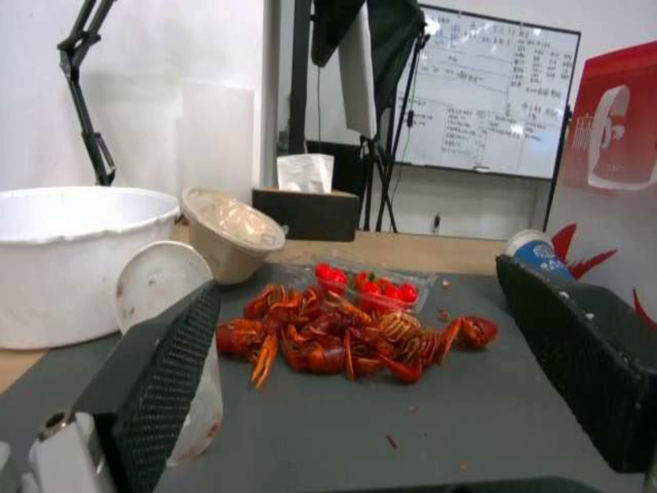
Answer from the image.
From the camera's viewpoint, is point (428, 218) closer in than the plastic cup near (157, 274)?
A) No
B) Yes
A
What's the as-the-crow-flies distance from point (402, 37) to point (557, 48)?
A) 105 cm
B) 200 cm
B
Is point (402, 37) further away from the camera than point (557, 48)?
A) No
B) Yes
A
Report the depth value at point (471, 199).
A) 301 cm
B) 174 cm
A
Next: point (245, 189) or point (238, 278), which is closer to the camera?
A) point (245, 189)
B) point (238, 278)
B
